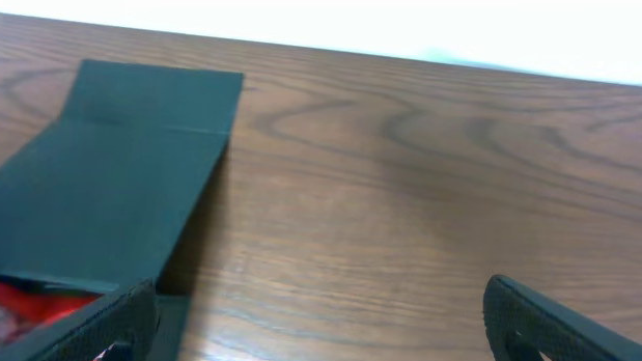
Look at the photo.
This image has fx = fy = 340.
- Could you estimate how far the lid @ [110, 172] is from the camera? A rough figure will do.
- 32 centimetres, roughly.
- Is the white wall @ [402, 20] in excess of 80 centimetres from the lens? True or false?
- False.
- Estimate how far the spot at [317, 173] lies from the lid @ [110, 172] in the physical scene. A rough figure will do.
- About 20 centimetres apart.
